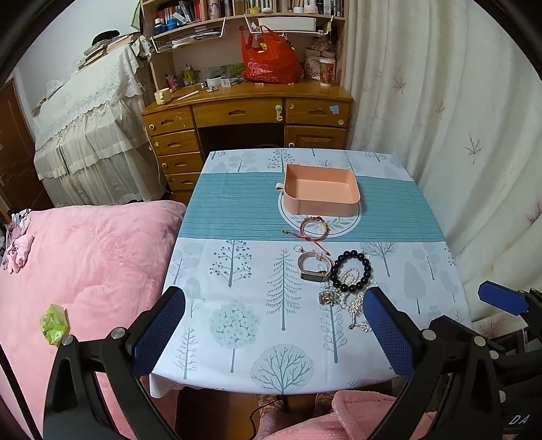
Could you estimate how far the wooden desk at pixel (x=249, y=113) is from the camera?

998 millimetres

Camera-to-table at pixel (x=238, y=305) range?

350 millimetres

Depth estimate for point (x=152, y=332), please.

72 millimetres

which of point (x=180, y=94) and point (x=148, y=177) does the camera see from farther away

Point (x=148, y=177)

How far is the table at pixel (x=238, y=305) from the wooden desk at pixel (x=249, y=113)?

961 millimetres

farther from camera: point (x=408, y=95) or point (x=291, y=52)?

Point (x=291, y=52)

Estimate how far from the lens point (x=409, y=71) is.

459 millimetres

